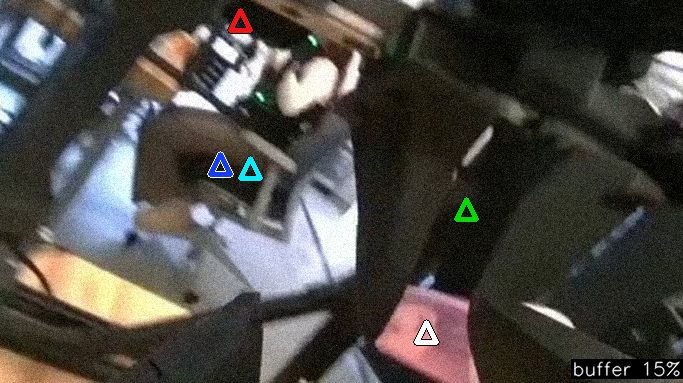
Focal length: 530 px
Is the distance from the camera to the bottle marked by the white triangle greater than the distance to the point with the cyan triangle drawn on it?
no
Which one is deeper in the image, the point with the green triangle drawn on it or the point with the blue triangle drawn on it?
the point with the blue triangle drawn on it
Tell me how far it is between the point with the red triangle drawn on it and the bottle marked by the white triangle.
0.4 ft
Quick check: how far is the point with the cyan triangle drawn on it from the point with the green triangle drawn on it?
6.9 ft
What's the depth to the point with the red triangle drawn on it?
0.6 ft
